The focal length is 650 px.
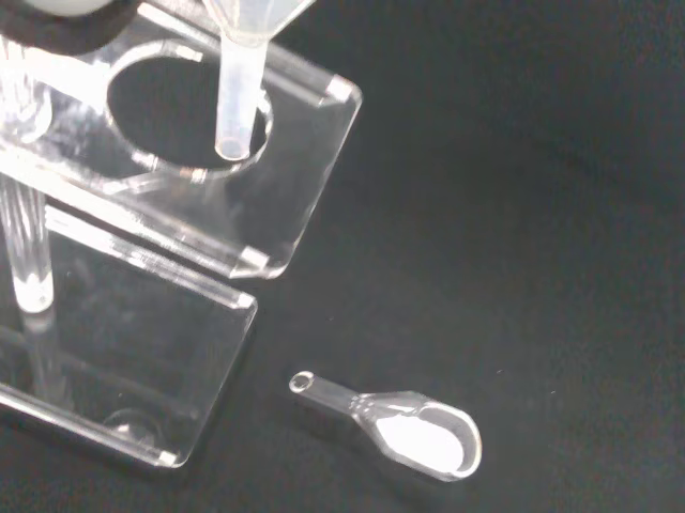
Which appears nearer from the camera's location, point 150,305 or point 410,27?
point 150,305

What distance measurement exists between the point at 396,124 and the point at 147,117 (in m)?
0.171

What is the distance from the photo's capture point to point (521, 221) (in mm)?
460

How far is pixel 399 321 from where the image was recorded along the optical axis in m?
0.386

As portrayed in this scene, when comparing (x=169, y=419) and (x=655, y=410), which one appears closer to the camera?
(x=169, y=419)

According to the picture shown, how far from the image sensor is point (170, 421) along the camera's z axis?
31.5 cm

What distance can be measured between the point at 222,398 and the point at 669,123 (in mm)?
465

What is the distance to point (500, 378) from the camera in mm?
389

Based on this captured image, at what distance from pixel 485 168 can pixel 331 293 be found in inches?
6.63

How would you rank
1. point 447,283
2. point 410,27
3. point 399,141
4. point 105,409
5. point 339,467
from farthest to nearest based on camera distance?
point 410,27 → point 399,141 → point 447,283 → point 339,467 → point 105,409

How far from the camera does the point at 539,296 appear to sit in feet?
1.414

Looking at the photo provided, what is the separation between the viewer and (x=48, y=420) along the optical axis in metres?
0.298

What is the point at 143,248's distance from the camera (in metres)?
0.354

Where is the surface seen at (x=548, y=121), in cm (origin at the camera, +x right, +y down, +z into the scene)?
(16.2, -10.9, 52.5)

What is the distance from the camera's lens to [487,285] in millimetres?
421

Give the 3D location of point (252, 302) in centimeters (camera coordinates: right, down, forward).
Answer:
(-5.1, 2.5, 36.0)

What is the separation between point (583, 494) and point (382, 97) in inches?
11.47

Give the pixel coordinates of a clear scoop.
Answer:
(412, 429)
